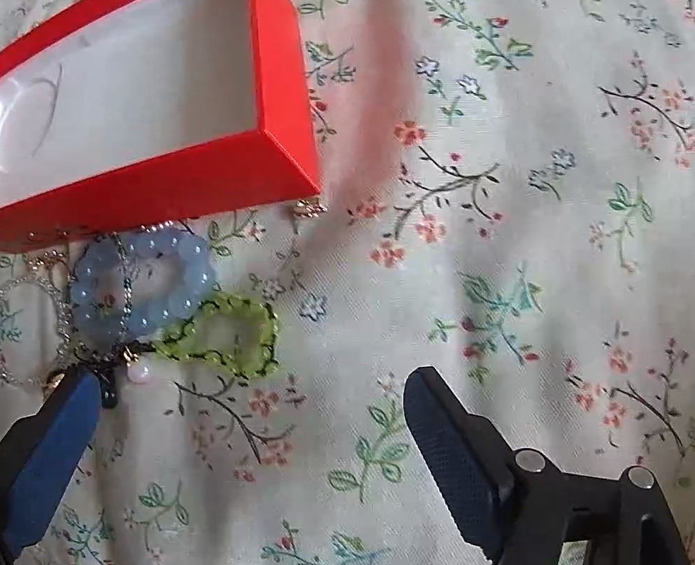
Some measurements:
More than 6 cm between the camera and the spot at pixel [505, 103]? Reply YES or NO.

YES

